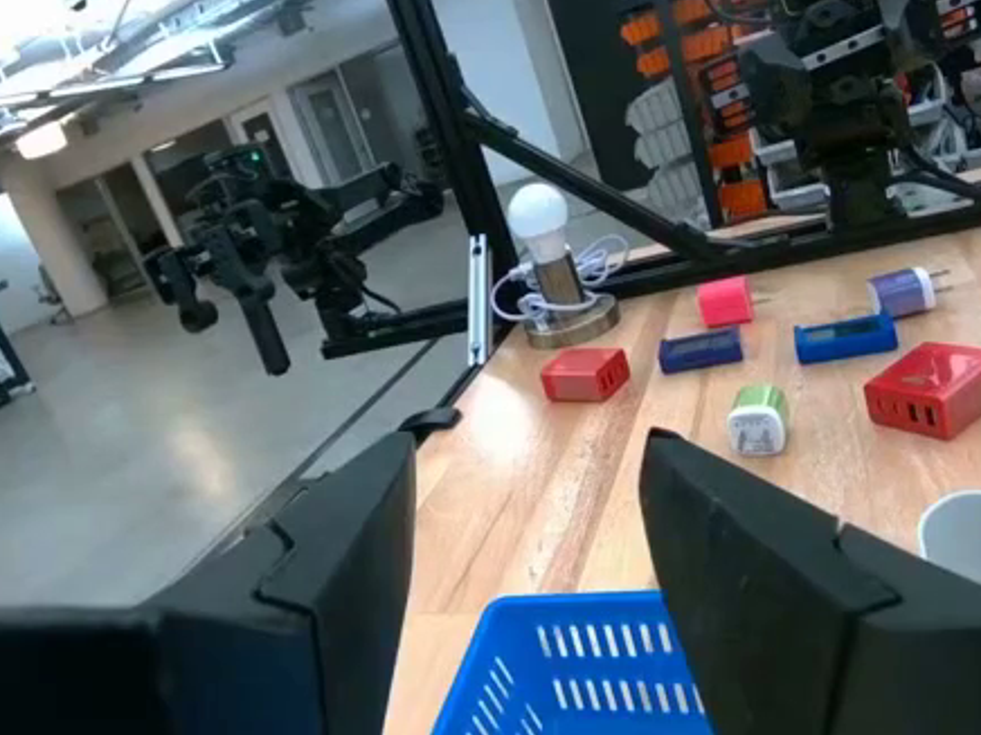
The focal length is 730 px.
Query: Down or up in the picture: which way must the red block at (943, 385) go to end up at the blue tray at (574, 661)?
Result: Down
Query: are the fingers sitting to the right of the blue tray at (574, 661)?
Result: No
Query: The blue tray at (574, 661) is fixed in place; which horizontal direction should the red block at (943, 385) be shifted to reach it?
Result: Left
